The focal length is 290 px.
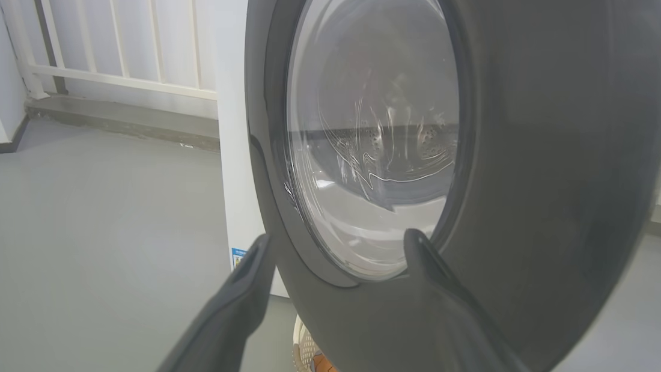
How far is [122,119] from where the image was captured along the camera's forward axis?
1.500m

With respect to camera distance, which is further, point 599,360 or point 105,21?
point 105,21

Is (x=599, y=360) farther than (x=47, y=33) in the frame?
No

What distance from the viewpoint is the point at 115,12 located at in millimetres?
1406

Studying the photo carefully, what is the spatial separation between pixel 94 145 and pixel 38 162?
9.20 inches

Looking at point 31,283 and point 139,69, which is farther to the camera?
point 139,69

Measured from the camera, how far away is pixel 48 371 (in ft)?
1.636

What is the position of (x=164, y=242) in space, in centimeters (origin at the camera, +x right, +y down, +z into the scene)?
(-45.9, 16.0, 83.6)

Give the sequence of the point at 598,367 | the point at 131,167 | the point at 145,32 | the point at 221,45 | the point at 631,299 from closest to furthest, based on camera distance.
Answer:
the point at 221,45 < the point at 598,367 < the point at 631,299 < the point at 131,167 < the point at 145,32

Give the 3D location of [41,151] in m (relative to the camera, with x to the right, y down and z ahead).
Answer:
(-1.198, -0.145, 1.265)

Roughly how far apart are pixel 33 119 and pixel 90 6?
66.8 cm

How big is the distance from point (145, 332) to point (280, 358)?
27.9cm

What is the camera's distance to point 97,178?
1.110m

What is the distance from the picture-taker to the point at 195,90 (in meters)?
1.507

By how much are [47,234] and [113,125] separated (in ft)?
2.781

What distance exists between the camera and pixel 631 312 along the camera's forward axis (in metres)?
0.756

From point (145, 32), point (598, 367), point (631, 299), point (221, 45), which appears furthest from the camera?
point (145, 32)

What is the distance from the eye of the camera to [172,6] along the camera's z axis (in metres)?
1.363

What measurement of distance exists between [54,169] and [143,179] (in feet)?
1.108

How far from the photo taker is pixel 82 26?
1.461 meters

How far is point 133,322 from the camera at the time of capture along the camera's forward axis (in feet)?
1.981

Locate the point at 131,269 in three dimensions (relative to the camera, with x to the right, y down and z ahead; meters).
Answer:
(-0.488, 0.207, 0.734)

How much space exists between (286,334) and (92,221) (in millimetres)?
696
